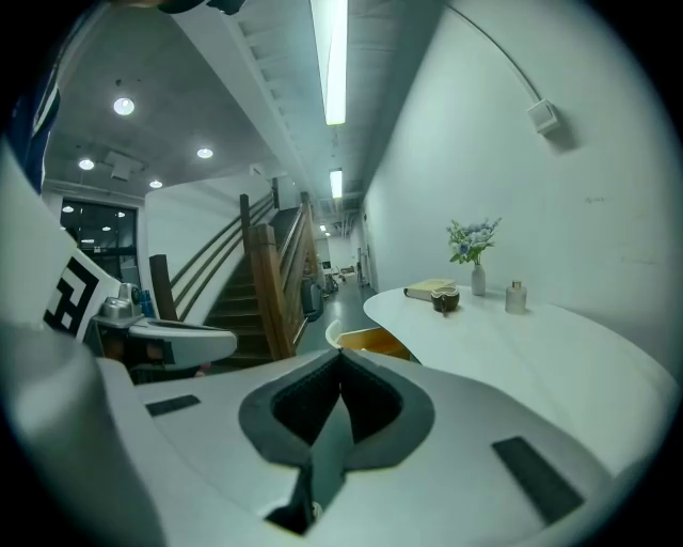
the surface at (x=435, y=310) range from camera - 0.5 metres
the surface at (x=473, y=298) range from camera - 0.5 metres
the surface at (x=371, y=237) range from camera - 3.3 metres
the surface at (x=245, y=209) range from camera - 3.0 metres
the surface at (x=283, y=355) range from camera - 1.2 metres
